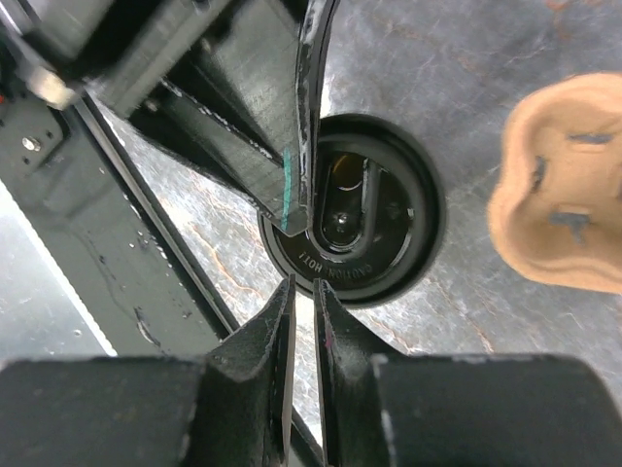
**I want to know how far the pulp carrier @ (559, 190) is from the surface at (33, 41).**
254 mm

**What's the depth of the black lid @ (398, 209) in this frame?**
155 mm

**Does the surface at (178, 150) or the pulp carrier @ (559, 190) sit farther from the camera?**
The pulp carrier @ (559, 190)

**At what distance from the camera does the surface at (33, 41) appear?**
92 mm

